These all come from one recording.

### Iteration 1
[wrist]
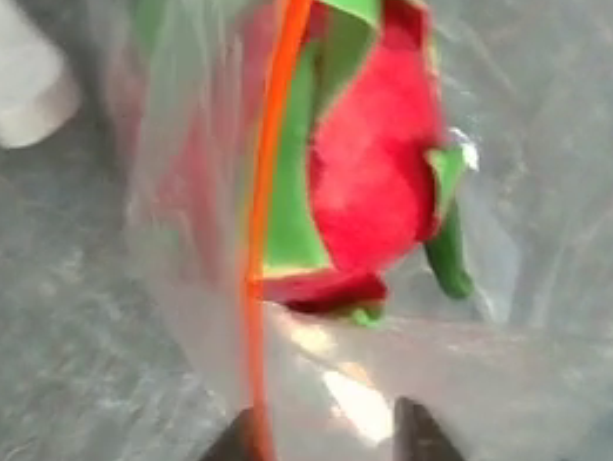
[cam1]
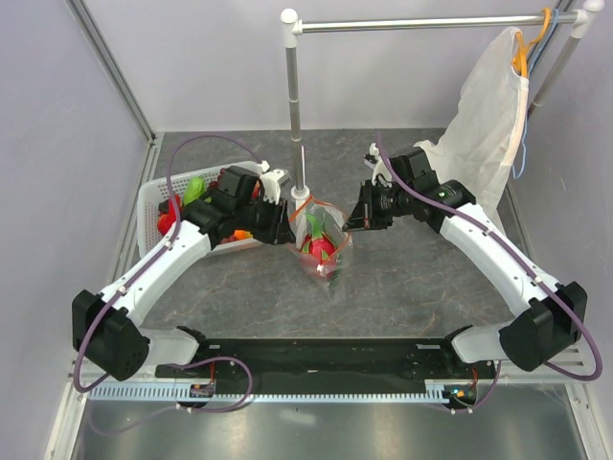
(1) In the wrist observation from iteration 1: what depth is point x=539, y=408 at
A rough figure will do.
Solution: Around 15 inches
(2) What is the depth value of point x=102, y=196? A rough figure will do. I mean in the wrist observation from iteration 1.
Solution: Around 12 inches

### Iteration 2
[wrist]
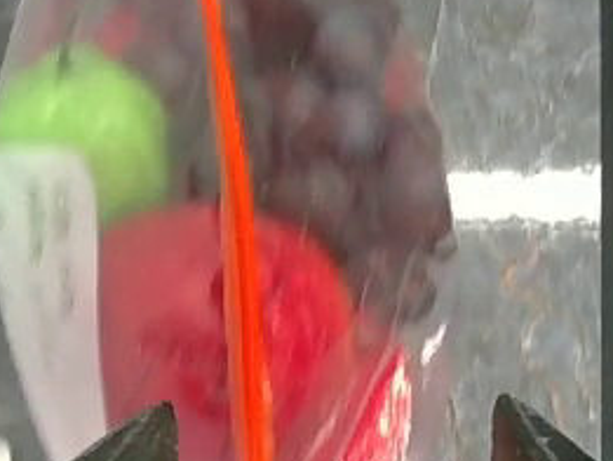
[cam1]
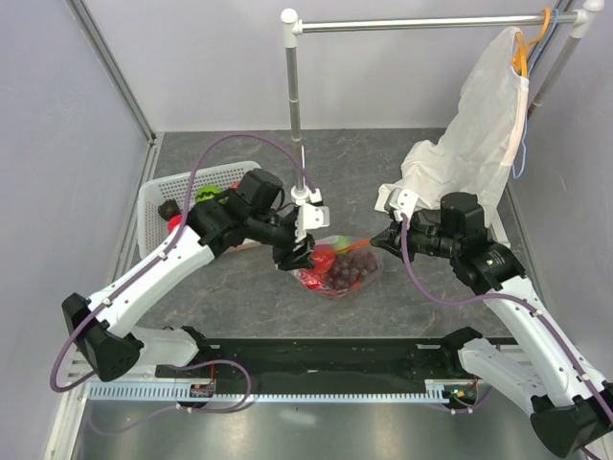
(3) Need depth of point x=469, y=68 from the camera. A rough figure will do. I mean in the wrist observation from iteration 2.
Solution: Around 16 inches
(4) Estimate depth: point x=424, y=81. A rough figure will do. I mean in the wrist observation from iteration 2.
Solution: Around 16 inches
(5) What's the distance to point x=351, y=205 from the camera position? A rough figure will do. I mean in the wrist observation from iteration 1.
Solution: Around 9 inches
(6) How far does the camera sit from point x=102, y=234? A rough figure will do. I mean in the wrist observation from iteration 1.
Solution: Around 12 inches
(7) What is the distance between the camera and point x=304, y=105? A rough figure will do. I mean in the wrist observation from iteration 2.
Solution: Around 9 inches
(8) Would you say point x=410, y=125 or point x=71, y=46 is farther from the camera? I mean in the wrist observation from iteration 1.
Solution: Point x=71, y=46
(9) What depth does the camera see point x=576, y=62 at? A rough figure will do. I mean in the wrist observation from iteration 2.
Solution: Around 16 inches
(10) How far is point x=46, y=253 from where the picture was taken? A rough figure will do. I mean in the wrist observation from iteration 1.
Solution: Around 12 inches
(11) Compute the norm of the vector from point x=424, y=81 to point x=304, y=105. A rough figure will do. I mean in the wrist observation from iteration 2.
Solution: Around 7 inches
